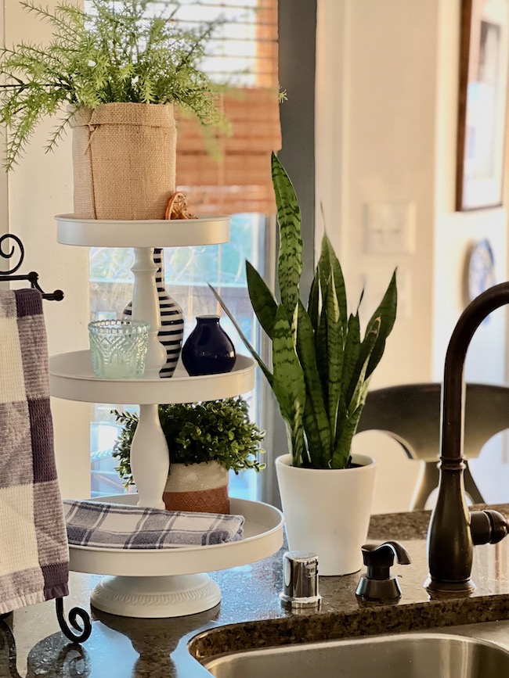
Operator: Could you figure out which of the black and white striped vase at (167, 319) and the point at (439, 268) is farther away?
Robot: That's the point at (439, 268).
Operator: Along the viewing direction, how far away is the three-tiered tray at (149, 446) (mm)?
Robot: It's 2075 millimetres away.
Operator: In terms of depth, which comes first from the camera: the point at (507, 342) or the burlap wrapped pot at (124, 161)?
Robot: Closer: the burlap wrapped pot at (124, 161)
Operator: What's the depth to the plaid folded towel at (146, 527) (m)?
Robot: 2.023 metres or so.
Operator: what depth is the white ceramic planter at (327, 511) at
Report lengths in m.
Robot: Depth: 2.216 metres.
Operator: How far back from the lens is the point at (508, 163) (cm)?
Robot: It's roughly 300.8 centimetres from the lens.
